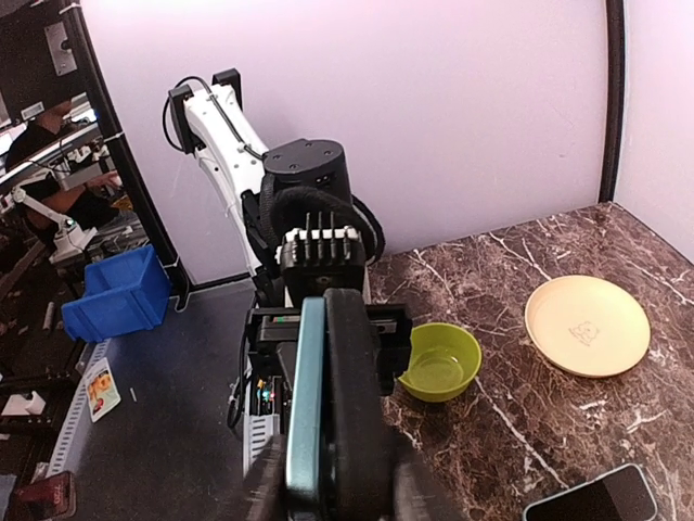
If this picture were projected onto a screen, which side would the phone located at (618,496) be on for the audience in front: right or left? right
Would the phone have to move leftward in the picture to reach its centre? yes
